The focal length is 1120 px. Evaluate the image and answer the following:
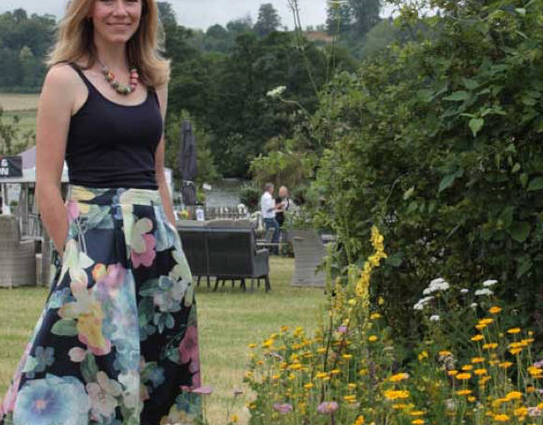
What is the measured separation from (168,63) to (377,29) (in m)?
1.81

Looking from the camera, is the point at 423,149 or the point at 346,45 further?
the point at 346,45

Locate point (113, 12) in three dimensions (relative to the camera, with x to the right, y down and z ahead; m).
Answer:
(-0.47, -0.59, 3.30)

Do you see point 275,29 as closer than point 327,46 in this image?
No

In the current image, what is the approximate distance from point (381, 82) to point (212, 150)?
2654 inches

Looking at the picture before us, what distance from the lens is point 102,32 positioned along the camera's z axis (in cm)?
333

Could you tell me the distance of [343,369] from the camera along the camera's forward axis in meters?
3.91

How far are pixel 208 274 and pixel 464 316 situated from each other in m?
9.22

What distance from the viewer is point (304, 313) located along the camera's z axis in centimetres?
1095

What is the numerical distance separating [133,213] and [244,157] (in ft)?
218

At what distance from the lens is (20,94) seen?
78581mm

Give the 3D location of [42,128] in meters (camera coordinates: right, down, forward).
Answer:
(-0.66, -0.24, 3.21)

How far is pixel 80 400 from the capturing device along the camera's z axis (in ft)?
10.5

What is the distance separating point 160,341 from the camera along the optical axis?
11.0 feet

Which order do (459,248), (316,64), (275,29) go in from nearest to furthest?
(459,248) → (316,64) → (275,29)

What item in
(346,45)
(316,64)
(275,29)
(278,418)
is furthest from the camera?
(275,29)

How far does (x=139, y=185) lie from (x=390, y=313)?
1883mm

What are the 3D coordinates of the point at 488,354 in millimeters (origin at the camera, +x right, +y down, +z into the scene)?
(786, 513, 4055)

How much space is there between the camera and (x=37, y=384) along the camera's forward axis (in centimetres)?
318

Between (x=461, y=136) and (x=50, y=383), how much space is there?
1900mm

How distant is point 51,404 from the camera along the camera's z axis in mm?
3178

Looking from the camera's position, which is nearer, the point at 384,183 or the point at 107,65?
the point at 107,65

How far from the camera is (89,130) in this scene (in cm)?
324
